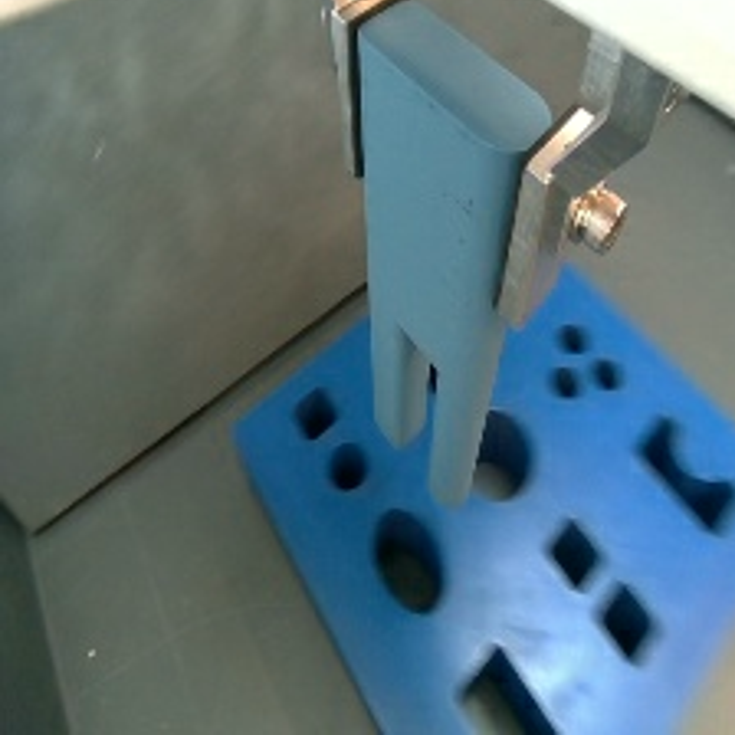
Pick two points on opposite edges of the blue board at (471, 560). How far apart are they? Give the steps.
Real size ~ 22.9 cm
Edge pixels: (359, 677), (664, 361)
Size in the image = sqrt((664 - 359)**2 + (677 - 361)**2) = 439 px
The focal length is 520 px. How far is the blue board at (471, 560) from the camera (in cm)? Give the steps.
Depth = focal length * real size / size in the image = 520 * 22.9 / 439 = 27.1 cm
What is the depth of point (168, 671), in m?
0.285
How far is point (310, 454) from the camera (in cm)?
29.4
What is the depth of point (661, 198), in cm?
47.6
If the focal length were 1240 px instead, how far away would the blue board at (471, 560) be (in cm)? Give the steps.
Depth = focal length * real size / size in the image = 1240 * 22.9 / 439 = 64.7 cm
